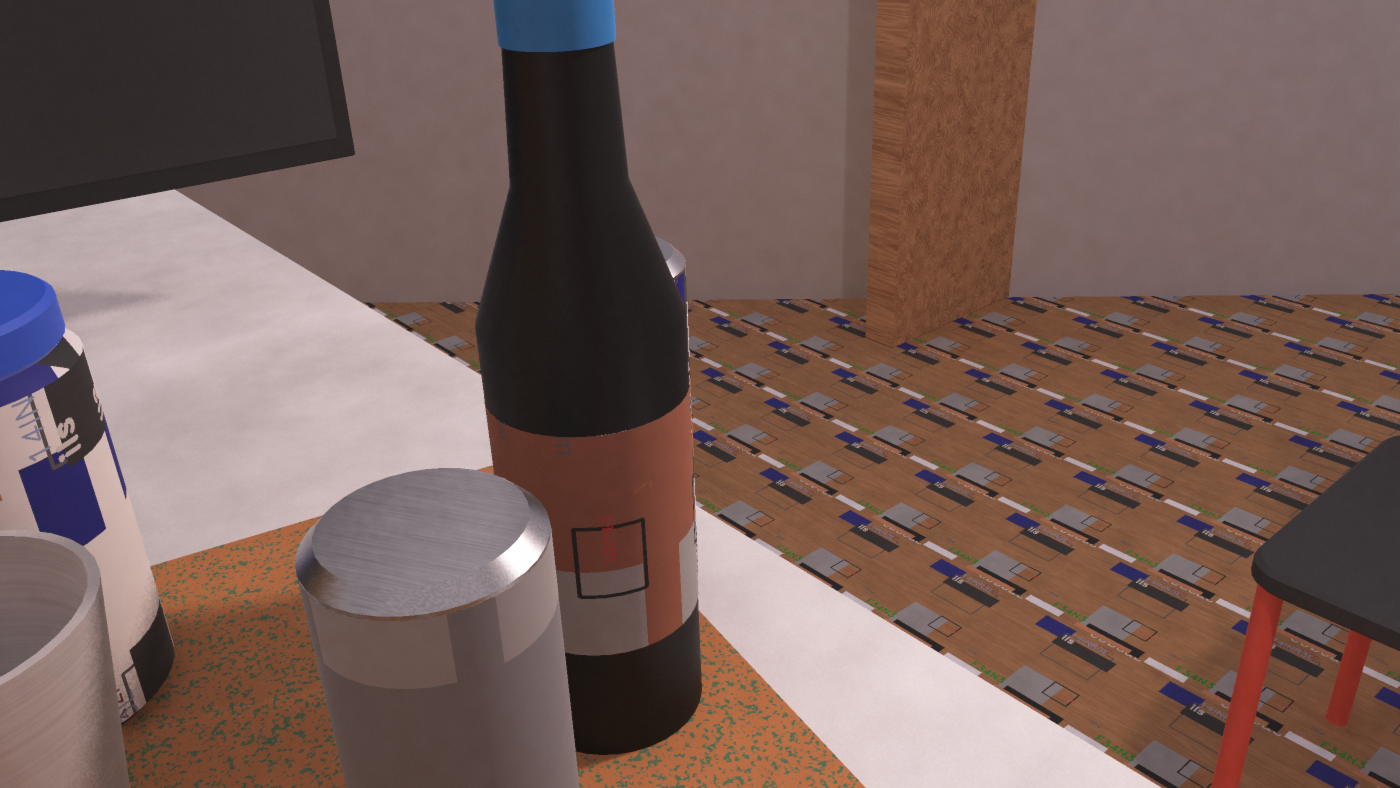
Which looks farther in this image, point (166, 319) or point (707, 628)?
point (166, 319)

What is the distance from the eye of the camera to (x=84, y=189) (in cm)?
59.5

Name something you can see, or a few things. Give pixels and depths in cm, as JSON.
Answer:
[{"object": "bottle", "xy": [593, 380], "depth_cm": 30.7}]

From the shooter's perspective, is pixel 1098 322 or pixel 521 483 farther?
pixel 1098 322

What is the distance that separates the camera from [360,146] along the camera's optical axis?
2.992 metres

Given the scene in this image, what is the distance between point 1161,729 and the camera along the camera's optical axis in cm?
165.6

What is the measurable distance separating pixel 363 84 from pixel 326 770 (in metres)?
2.803

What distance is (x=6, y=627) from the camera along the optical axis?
1.091 feet

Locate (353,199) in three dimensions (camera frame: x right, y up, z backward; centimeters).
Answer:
(-91.3, 51.3, -306.0)

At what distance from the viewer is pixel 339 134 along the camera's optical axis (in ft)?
2.164

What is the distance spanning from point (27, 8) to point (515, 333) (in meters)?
0.402

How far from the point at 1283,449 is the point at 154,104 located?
7.479 ft

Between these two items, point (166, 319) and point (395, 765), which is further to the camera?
point (166, 319)

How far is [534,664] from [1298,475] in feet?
7.650

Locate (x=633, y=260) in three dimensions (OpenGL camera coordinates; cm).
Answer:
(-1.8, 3.5, -30.8)

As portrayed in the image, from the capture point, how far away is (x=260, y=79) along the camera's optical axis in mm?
624

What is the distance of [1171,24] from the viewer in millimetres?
2742

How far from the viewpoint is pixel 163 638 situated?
397 millimetres
